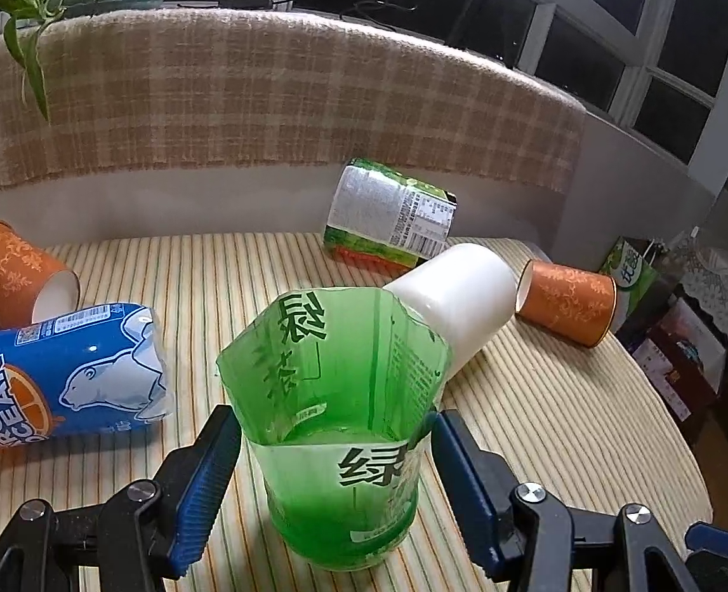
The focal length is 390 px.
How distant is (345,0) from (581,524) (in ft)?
3.857

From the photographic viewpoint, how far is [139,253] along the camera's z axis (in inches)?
11.17

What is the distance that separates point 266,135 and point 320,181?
7.2 centimetres

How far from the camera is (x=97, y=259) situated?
264 millimetres

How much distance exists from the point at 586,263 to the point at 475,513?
2.450 feet

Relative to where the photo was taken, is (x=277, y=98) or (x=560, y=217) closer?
(x=277, y=98)

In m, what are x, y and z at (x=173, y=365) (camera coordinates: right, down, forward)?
(-0.116, 0.042, 0.216)

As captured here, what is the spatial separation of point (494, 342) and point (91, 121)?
0.372m

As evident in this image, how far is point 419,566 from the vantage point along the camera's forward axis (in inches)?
6.40

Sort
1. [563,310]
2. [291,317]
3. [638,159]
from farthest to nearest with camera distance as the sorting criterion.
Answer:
[638,159] → [563,310] → [291,317]

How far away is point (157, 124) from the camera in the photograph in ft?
0.839

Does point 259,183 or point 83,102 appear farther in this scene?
point 259,183

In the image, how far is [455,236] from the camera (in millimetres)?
475

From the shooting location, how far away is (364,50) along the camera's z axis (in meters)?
0.281

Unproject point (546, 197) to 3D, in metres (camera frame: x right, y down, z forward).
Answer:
(0.260, -0.141, 0.500)

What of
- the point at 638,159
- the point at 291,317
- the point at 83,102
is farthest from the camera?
the point at 638,159

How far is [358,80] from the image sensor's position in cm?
29.8

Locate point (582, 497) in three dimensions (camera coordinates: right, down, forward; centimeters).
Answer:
(15.4, 13.5, 21.4)

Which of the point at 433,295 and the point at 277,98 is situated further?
the point at 277,98

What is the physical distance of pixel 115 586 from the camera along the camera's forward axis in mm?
40

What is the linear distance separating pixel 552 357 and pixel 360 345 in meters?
0.255

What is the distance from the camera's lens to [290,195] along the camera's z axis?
13.93 inches

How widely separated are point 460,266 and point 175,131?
9.41 inches
